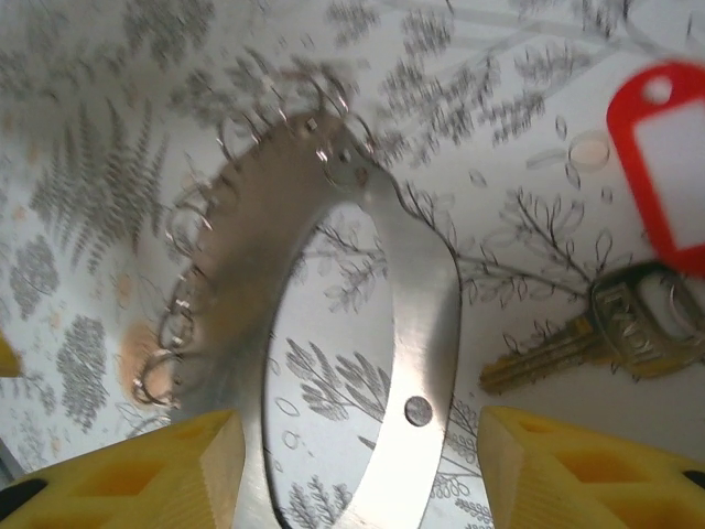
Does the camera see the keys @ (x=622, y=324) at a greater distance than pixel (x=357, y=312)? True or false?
False.
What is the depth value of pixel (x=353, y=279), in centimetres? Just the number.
14.1
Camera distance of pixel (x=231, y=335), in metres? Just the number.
0.170
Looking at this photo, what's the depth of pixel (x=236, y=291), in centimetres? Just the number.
17.0
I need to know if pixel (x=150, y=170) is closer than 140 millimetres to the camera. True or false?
False.
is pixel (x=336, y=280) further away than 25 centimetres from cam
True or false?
False.
